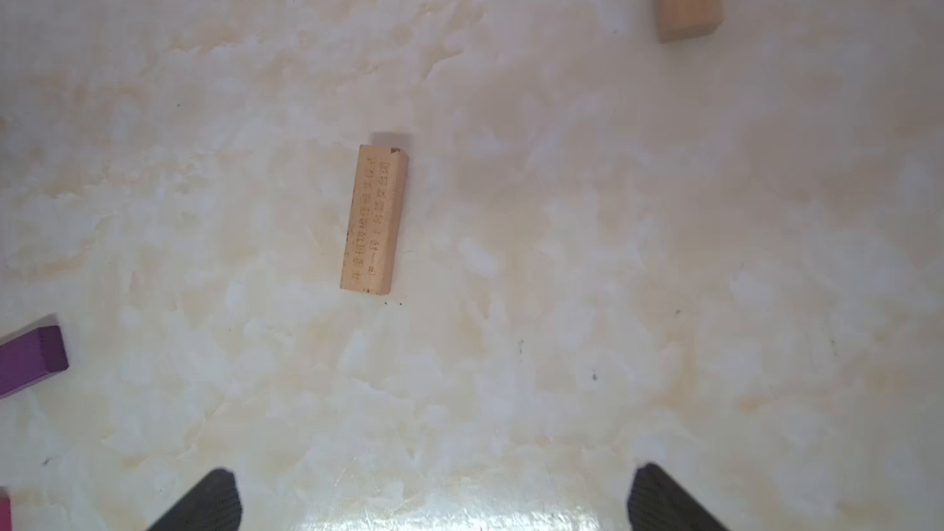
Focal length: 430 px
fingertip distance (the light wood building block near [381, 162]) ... 0.171 metres
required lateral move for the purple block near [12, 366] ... left
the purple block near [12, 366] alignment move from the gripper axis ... 0.271 metres left; 0.104 metres down
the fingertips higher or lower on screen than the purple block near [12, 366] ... lower
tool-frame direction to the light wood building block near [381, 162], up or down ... up
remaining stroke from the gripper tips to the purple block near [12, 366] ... 0.154 metres
